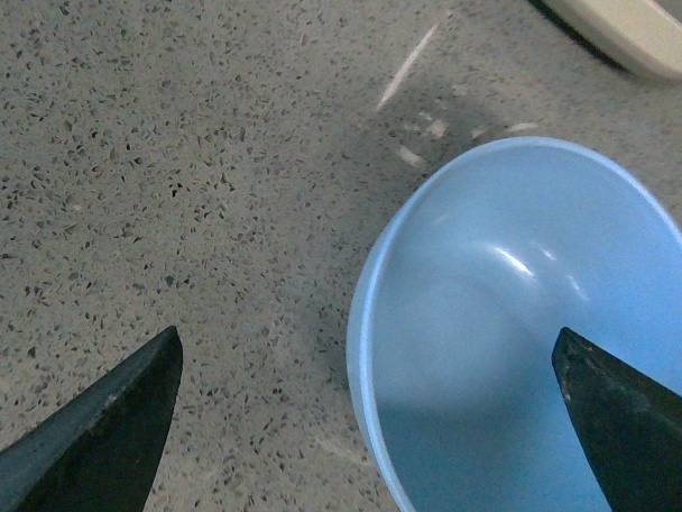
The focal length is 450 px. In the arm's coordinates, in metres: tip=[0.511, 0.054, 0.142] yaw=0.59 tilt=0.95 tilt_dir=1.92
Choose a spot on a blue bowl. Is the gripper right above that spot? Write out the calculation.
Blue bowl: at (525, 311)
Spot straight below the gripper: (361, 343)
Gap right in the image ~ 0.095 m
Gap up in the image ~ 0.029 m
Image right, in the arm's axes = (cos(yaw), sin(yaw)) = (cos(0.59), sin(0.59)) = (0.831, 0.556)
Image up, in the arm's axes = (-sin(yaw), cos(yaw)) = (-0.556, 0.831)
Move = gap right * image right + gap up * image up = 0.095 * (0.831, 0.556) + 0.029 * (-0.556, 0.831) = (0.063, 0.077) m
Target = tip + move = (0.511, 0.054) + (0.063, 0.077) = (0.574, 0.131) m
Distance to move = sqrt(0.063**2 + 0.077**2) = 0.099 m
Lined up (within 0.02 m)? 0.099 >= 0.02, so no
